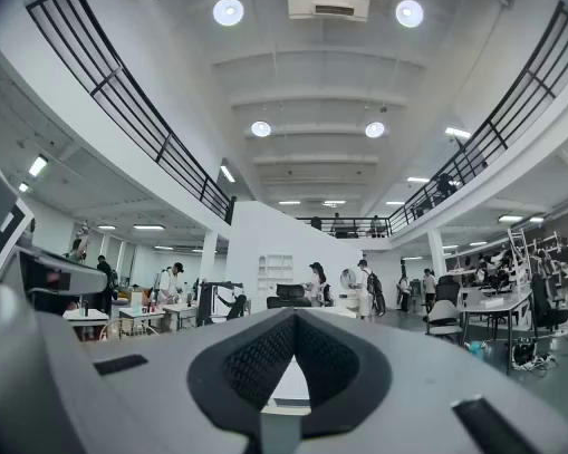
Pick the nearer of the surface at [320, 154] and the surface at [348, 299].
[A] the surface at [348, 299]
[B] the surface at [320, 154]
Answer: [A]
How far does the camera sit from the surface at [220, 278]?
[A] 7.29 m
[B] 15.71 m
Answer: [A]
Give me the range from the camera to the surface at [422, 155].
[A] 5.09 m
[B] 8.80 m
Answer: [A]
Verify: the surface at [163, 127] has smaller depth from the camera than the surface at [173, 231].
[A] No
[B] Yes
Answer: [B]
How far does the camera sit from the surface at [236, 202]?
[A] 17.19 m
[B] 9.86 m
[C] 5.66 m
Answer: [C]
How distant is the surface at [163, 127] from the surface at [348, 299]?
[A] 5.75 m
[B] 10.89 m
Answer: [A]
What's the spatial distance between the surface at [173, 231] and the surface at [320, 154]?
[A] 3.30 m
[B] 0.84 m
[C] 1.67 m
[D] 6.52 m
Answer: [D]
